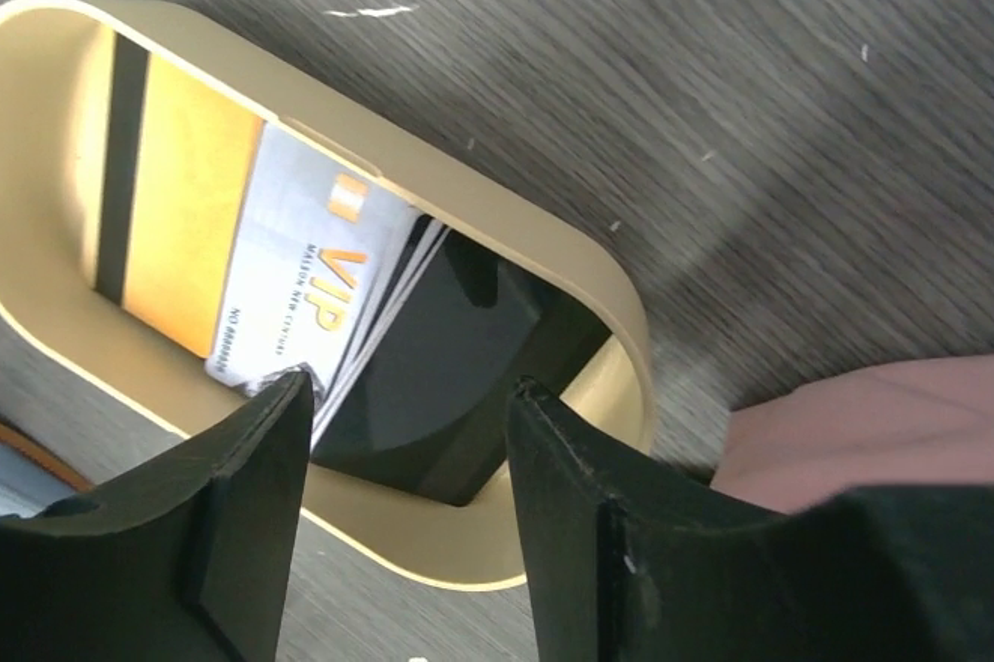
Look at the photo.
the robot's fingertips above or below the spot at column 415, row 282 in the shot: below
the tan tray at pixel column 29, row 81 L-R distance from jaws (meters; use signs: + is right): -0.098
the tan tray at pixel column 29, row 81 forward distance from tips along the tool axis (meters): 0.072
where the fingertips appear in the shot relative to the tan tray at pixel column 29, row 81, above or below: below
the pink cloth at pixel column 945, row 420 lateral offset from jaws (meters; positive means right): +0.116
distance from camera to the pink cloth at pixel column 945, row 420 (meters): 0.138
